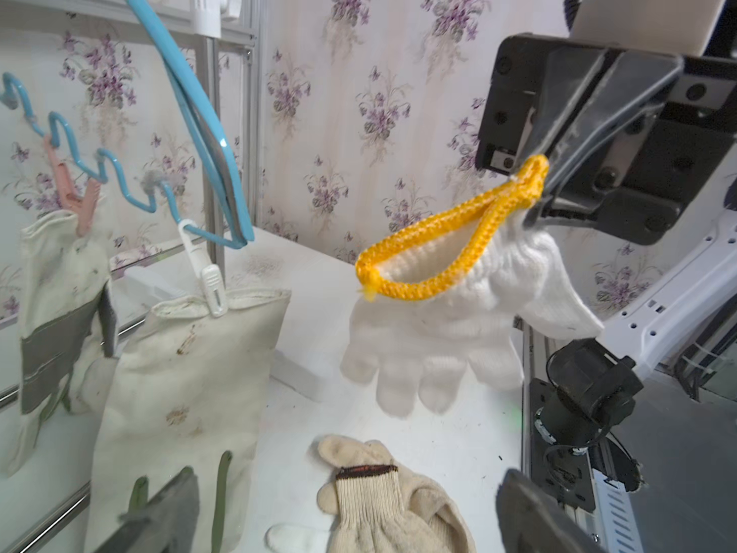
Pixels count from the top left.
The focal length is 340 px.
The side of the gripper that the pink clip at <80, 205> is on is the left.
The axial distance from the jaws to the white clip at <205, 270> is 0.167 m.
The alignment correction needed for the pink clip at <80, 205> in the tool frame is 0.231 m left and 0.020 m up.
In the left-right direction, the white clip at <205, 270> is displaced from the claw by 0.105 m left.
